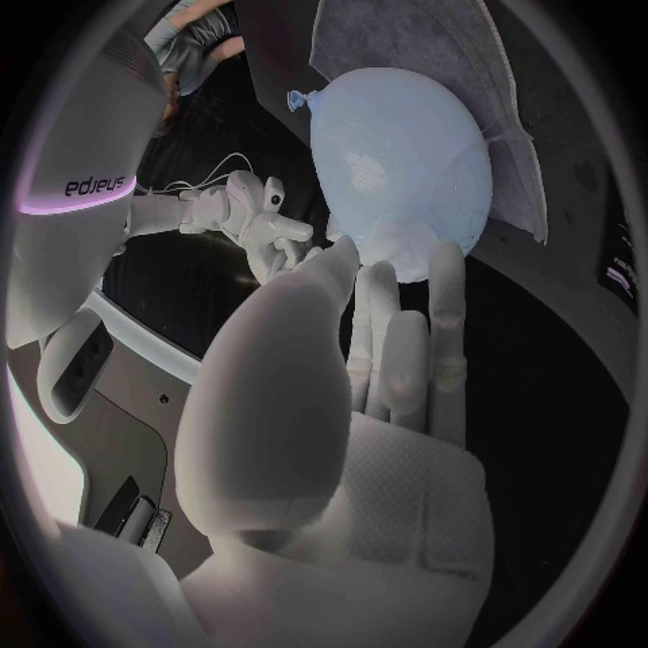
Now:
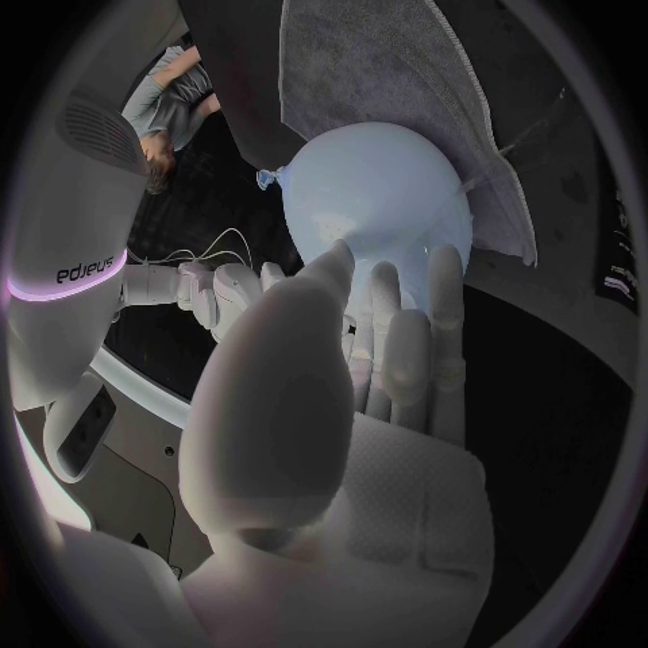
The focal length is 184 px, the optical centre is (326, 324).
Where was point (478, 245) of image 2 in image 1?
[494, 215]
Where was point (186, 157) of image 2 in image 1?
[196, 101]
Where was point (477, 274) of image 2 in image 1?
[488, 248]
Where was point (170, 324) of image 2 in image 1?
[170, 271]
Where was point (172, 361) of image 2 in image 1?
[169, 308]
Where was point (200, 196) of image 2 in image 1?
[207, 141]
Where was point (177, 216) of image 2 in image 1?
[182, 161]
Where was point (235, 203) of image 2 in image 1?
[244, 150]
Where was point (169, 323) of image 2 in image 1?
[168, 270]
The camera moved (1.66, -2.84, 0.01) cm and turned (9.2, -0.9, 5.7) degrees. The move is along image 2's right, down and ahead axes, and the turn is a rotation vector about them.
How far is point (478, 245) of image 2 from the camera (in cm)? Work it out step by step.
Same point in image 1: (494, 215)
Lens distortion: too large to triangulate
Depth ≈ 17.6 cm
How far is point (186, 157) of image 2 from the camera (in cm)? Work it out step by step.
Same point in image 1: (196, 101)
Lens distortion: too large to triangulate
Depth ≈ 77.8 cm
